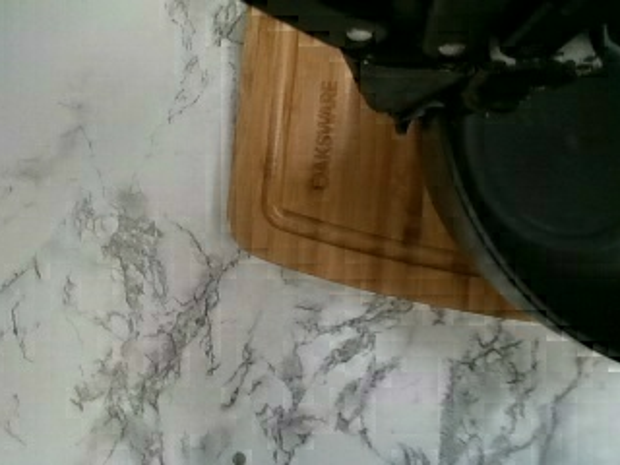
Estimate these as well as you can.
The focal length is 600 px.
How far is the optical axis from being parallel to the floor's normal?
7°.
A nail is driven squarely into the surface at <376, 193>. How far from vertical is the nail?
1°.
